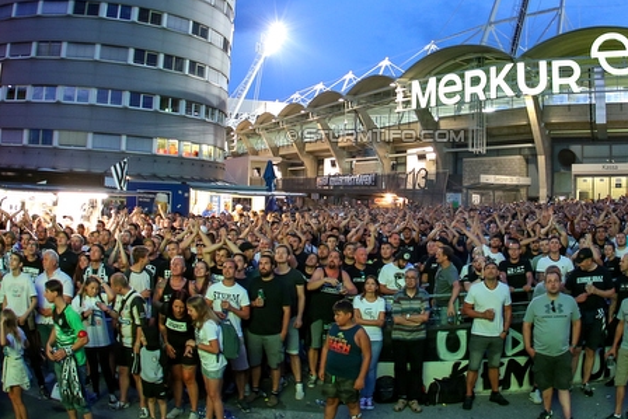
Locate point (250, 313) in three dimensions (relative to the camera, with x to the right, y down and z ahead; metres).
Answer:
(-0.76, 1.25, 8.35)

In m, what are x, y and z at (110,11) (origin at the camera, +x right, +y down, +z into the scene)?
(-12.12, -11.99, 38.88)

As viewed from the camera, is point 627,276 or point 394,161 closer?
point 627,276

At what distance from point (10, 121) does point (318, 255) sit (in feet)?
114

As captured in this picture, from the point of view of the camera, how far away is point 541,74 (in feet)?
114

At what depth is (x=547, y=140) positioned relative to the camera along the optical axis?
131 feet

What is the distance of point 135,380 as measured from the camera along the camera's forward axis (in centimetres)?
880

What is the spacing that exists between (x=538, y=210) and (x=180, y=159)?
27794 mm

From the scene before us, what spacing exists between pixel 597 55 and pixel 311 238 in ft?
85.9

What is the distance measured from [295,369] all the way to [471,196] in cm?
3504

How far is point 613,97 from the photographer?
1464 inches

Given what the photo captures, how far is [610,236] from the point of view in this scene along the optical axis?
12.3 meters

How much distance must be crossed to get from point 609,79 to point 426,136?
502 inches

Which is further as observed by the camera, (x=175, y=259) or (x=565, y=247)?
(x=565, y=247)

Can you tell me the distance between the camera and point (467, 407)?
838cm

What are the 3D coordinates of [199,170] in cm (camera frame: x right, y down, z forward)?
(-754, -283, 4432)

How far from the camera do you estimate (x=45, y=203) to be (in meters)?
23.6

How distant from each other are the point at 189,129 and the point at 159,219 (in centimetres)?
2694

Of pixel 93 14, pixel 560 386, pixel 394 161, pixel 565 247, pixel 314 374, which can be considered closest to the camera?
pixel 560 386

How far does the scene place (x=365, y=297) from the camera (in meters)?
8.09

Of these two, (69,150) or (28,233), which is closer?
(28,233)

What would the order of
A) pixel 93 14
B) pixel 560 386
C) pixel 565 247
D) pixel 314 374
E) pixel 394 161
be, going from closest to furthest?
1. pixel 560 386
2. pixel 314 374
3. pixel 565 247
4. pixel 93 14
5. pixel 394 161

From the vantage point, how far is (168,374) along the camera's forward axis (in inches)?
326
